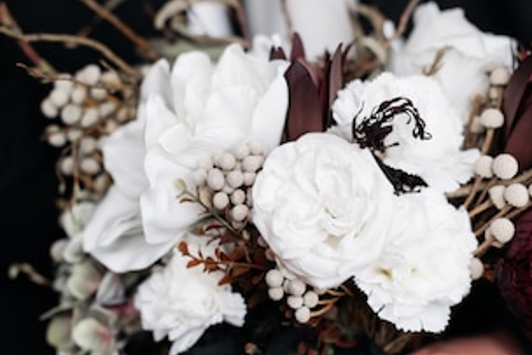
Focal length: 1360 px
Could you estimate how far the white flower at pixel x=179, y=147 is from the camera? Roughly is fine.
73 centimeters
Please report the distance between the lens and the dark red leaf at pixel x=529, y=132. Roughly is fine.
75 centimeters
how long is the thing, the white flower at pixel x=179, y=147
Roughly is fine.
14 centimeters
